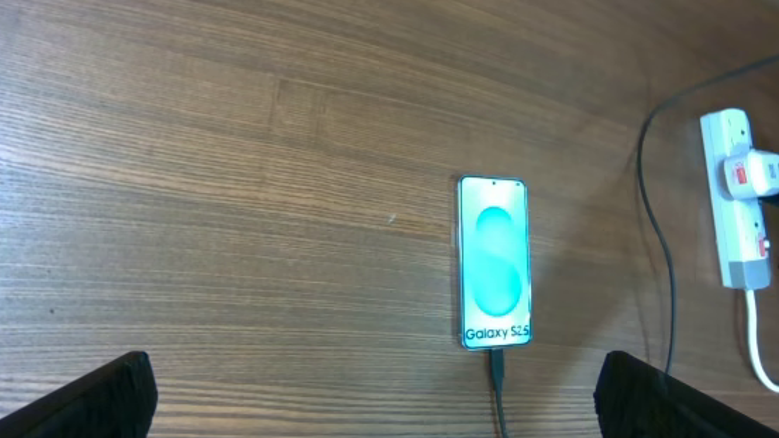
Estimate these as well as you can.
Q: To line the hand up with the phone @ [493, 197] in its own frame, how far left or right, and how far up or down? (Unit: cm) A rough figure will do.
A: 10 centimetres to the right and 9 centimetres down
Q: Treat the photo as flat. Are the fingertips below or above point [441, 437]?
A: above
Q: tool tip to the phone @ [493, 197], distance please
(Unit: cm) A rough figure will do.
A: 32 centimetres
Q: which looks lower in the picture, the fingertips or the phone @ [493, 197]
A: the fingertips
